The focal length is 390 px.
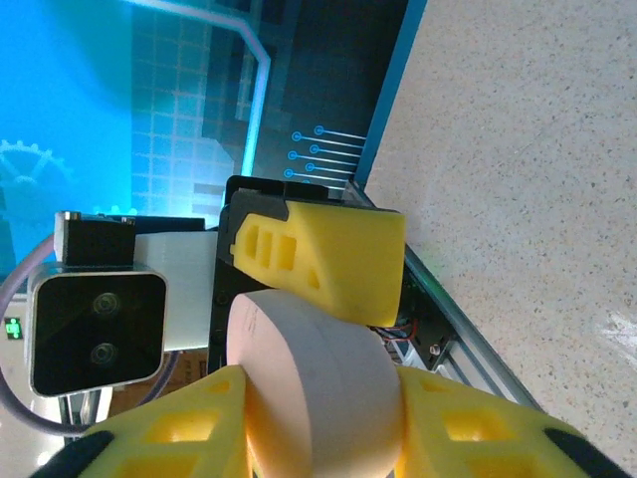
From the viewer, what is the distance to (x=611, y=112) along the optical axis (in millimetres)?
319

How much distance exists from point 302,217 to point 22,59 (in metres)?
0.669

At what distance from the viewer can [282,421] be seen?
0.254ft

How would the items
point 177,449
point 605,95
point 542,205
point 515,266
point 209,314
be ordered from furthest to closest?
point 515,266
point 542,205
point 605,95
point 209,314
point 177,449

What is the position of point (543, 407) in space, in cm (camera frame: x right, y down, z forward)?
(20.8, 15.3, 35.8)

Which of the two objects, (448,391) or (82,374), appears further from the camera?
(82,374)

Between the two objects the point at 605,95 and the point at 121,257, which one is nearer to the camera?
the point at 121,257

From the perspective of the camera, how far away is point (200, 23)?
58.5cm

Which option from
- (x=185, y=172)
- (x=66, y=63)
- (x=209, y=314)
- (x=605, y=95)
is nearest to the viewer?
(x=209, y=314)

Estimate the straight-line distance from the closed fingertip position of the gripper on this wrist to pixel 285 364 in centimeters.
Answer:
2.0

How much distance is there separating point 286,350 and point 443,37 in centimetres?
57.8

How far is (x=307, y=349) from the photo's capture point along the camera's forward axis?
0.078 meters

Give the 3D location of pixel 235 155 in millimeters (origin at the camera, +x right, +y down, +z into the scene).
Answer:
(-154, -159, 711)

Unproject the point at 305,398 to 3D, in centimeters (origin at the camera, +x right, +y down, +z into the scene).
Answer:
(-0.3, 2.9, 7.2)

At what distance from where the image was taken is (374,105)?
728mm

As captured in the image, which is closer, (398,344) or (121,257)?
(121,257)

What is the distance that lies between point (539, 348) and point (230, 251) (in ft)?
1.129

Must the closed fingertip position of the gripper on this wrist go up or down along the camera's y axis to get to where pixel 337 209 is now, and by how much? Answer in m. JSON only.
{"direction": "up", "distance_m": 0.043}

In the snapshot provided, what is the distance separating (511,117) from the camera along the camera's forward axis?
417mm

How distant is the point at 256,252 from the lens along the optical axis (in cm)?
12.4

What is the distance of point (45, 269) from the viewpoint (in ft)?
0.423

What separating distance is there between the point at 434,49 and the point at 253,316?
0.576 meters

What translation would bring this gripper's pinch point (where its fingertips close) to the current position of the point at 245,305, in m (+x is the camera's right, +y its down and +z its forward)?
(-0.020, -0.019, 0.004)

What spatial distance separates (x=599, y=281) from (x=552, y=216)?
2.86 inches

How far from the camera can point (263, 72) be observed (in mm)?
647

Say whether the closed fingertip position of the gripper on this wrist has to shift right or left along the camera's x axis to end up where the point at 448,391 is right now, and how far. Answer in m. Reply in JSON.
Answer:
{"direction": "right", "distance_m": 0.024}

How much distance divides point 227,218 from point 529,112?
375 millimetres
